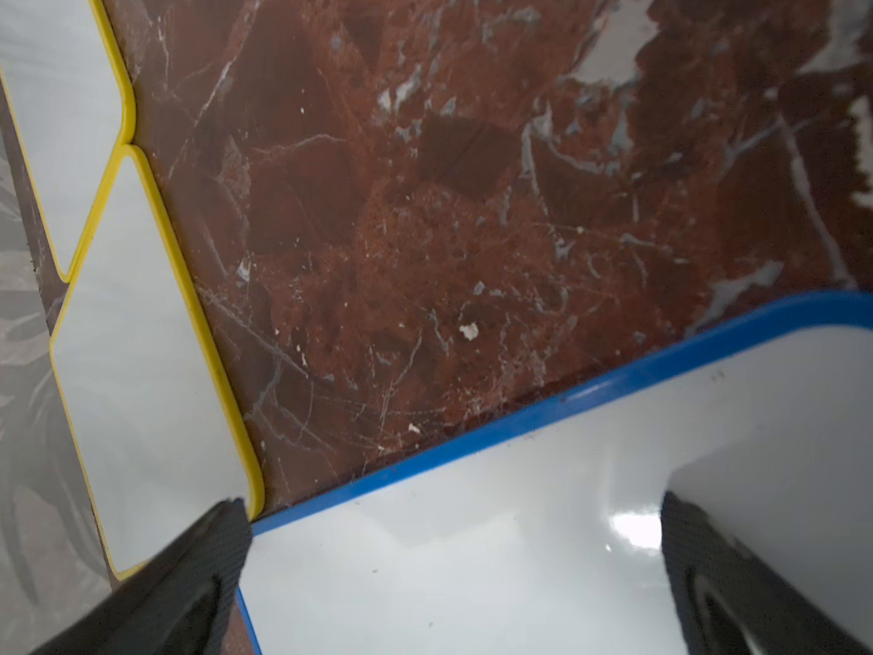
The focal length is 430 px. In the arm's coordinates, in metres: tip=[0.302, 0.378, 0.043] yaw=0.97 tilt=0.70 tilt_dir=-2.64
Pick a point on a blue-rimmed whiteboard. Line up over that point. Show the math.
Blue-rimmed whiteboard: at (488, 548)
Going straight down, the gripper lands at: (522, 454)
Gap right in the image ≈ -0.011 m
Gap up in the image ≈ -0.033 m
Image right, in the arm's axes = (cos(yaw), sin(yaw)) = (cos(0.97), sin(0.97)) = (0.565, 0.825)
Image up, in the arm's axes = (-sin(yaw), cos(yaw)) = (-0.825, 0.565)
Move = gap right × image right + gap up × image up = -0.011 × (0.565, 0.825) + (-0.033) × (-0.825, 0.565) = (0.021, -0.028) m
Goal = tip + move = (0.302, 0.378) + (0.021, -0.028) = (0.323, 0.350) m
Length of the move = √(0.021² + (-0.028)²) = 0.035 m
Lined up before moving (within 0.02 m)? 0.035 ≥ 0.02, so no
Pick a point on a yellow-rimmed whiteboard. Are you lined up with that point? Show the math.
Yellow-rimmed whiteboard: at (159, 431)
Going straight down, the gripper lands at: (522, 454)
Gap right in the image ≈ -0.252 m
Gap up in the image ≈ -0.071 m (as if seen from straight overhead; perspective puts the point's pixel above the landing spot)
Image right, in the arm's axes = (cos(yaw), sin(yaw)) = (cos(0.97), sin(0.97)) = (0.565, 0.825)
Image up, in the arm's axes = (-sin(yaw), cos(yaw)) = (-0.825, 0.565)
Move = gap right × image right + gap up × image up = -0.252 × (0.565, 0.825) + (-0.071) × (-0.825, 0.565) = (-0.084, -0.248) m
Goal = tip + move = (0.302, 0.378) + (-0.084, -0.248) = (0.218, 0.130) m
Length of the move = √((-0.084)² + (-0.248)²) = 0.262 m
Lined up (within 0.02 m)? 0.262 ≥ 0.02, so no
